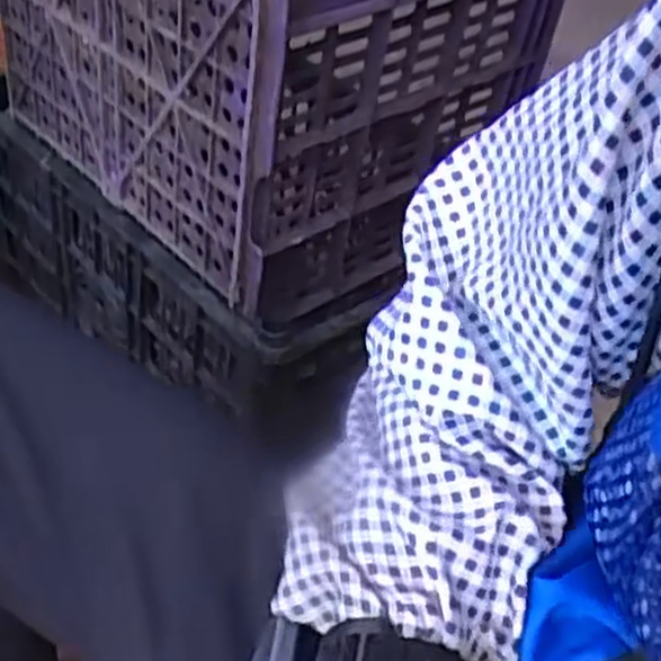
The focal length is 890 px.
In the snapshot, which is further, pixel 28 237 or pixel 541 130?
pixel 28 237

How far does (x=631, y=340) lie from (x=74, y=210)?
587 millimetres

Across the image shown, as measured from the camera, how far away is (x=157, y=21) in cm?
59.8

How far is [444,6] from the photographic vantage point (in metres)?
0.631

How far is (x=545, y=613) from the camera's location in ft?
1.021

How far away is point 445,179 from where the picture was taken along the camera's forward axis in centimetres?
38.1

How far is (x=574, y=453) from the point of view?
0.335 meters

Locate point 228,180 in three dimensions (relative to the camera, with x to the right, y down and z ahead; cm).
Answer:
(-7.1, -10.4, 61.1)

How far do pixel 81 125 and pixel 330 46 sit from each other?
10.47 inches

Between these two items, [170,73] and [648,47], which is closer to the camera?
[648,47]

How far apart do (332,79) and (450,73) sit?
13.3 cm

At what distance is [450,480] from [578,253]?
0.330ft

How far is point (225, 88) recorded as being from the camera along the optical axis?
0.576 m

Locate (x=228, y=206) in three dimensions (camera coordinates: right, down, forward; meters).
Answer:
(-0.073, -0.087, 0.623)

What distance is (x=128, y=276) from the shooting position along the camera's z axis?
29.84 inches

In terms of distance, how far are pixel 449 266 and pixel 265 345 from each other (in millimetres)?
281

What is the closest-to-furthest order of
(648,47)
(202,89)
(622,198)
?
(648,47) < (622,198) < (202,89)

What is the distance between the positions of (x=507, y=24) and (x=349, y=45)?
0.179 metres

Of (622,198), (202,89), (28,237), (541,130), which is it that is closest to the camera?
(622,198)

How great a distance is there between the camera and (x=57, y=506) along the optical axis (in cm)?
40.0

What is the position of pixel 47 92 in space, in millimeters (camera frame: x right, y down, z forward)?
(-245, -206, 754)

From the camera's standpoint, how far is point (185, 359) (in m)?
0.770

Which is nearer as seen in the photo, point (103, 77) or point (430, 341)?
point (430, 341)
